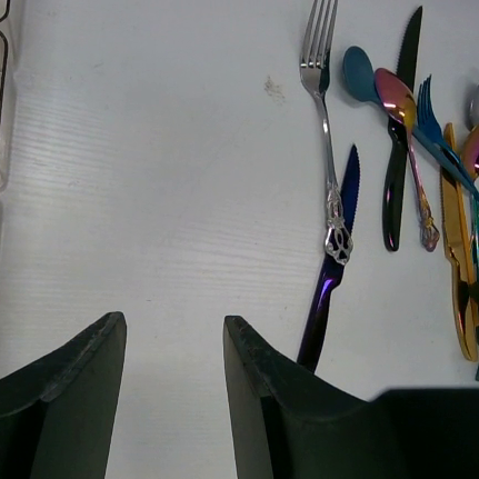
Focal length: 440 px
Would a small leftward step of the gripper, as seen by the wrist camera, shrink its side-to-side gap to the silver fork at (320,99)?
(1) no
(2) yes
1
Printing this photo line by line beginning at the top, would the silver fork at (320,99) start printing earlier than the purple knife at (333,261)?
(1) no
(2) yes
2
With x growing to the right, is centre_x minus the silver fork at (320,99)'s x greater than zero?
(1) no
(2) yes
1
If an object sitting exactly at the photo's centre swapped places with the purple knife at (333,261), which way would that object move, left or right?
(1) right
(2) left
1
